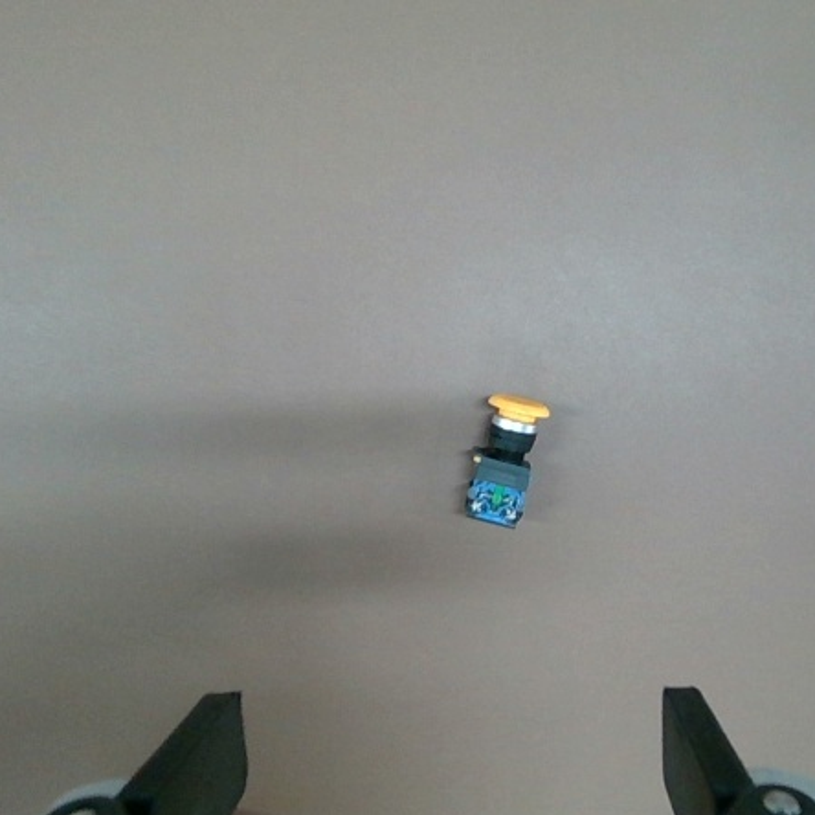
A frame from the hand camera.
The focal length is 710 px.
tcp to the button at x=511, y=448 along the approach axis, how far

0.277 m

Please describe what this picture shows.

The picture shows a push-button switch with a yellow-orange cap lying on a plain grey surface, with two dark gripper fingers visible at the bottom edge.

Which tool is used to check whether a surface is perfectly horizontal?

A spirit level

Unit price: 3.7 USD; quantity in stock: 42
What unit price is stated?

The stated unit price is 3.7 USD.

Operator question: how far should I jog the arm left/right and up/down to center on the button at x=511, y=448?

right 0.020 m and up 0.025 m

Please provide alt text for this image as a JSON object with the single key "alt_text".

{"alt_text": "A small push-button switch with a yellow-orange cap on a plain grey surface, viewed between two dark gripper fingers."}

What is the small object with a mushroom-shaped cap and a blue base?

It appears to be an industrial push-button switch.

